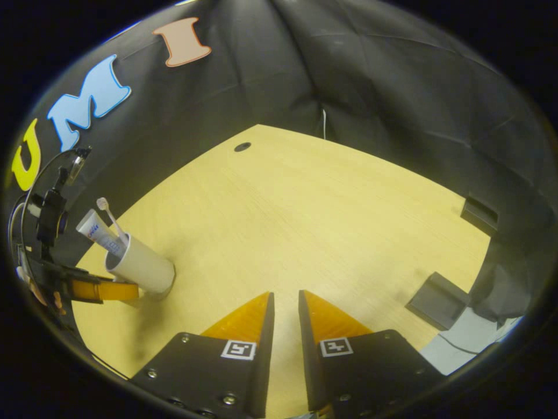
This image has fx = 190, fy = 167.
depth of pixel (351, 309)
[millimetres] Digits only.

178

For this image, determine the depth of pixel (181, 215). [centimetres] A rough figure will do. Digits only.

39

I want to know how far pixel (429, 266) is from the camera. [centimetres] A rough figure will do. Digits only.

18

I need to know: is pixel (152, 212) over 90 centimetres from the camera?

No.

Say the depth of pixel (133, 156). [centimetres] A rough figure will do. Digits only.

45

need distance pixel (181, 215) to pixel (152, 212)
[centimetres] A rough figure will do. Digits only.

15

